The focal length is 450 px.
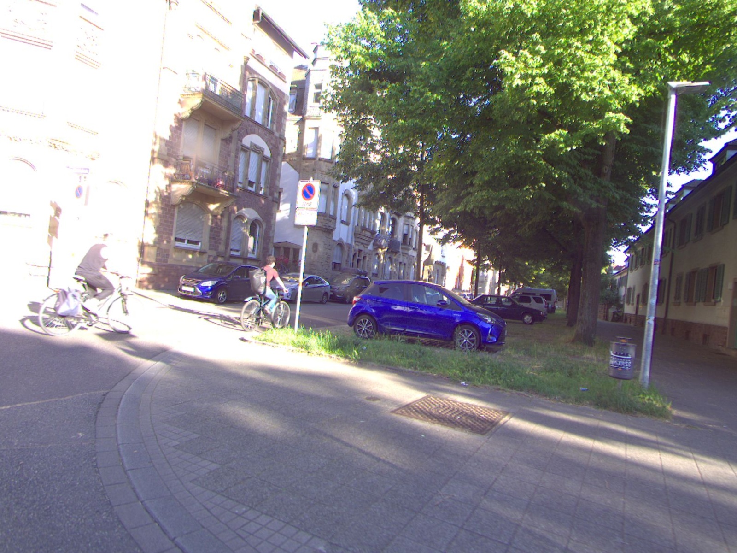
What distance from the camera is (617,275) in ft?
230

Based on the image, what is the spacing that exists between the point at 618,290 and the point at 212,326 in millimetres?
69739

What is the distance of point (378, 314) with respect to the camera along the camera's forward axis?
10960 millimetres

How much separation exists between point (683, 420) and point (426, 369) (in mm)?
3709

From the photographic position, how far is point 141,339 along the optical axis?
27.2 ft

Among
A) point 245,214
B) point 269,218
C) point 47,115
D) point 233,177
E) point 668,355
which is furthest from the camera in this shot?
point 269,218

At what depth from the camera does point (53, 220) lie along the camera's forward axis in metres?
15.9

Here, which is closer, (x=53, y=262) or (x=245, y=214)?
(x=53, y=262)

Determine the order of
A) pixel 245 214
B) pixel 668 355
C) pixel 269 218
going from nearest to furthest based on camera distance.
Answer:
pixel 668 355 → pixel 245 214 → pixel 269 218

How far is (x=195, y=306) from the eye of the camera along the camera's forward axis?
1621cm

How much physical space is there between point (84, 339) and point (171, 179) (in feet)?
44.0

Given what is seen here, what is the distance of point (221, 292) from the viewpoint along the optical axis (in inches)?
705

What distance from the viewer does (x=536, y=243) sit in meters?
27.7

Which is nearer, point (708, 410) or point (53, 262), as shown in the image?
point (708, 410)

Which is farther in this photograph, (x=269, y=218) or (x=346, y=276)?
(x=346, y=276)

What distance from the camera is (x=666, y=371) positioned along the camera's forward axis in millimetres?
9569

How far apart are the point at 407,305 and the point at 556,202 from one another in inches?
173

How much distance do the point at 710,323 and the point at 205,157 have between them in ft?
73.3

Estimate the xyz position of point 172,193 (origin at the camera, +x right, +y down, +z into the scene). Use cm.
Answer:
(-817, -332, 1978)

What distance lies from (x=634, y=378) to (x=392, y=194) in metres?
14.0

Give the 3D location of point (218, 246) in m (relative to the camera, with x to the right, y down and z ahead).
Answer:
(-7.22, -1.36, 22.59)

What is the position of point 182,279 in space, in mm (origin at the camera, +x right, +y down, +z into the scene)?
(-7039, 100, 17849)

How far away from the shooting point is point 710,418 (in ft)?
18.9
